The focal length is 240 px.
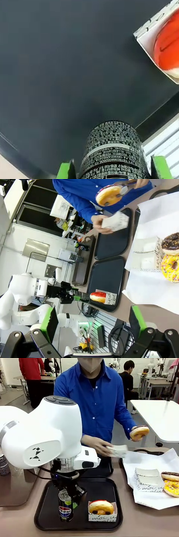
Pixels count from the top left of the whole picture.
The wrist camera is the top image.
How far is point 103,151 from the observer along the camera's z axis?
0.473 feet

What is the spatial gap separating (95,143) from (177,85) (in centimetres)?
12.7

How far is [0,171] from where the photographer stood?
1.005 ft

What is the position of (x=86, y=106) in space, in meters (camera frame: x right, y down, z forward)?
(-0.004, 0.019, 0.261)

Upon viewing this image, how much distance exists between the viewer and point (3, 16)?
23.9 centimetres

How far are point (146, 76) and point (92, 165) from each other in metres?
0.136

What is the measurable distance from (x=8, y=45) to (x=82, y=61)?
8.2 centimetres

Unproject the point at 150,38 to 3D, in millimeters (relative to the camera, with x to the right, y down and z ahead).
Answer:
(49, -41, 186)

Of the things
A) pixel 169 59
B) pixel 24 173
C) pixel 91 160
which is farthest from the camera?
pixel 24 173

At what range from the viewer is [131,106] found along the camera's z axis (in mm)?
255

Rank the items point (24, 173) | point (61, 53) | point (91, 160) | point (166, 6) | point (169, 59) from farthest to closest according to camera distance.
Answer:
point (24, 173), point (61, 53), point (166, 6), point (169, 59), point (91, 160)

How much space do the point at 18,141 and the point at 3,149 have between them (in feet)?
0.082

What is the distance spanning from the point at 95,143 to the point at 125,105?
102mm

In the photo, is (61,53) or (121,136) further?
(61,53)

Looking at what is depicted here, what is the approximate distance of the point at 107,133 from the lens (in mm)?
168

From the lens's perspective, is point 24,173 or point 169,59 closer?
point 169,59

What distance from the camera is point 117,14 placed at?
0.227m

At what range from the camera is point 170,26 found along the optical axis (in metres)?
0.176

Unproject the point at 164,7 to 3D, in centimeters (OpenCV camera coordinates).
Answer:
(7.3, -8.1, 21.9)

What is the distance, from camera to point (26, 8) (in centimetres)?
23.4

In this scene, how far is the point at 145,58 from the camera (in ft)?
0.780

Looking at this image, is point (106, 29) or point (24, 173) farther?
point (24, 173)

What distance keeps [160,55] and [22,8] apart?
0.492 feet
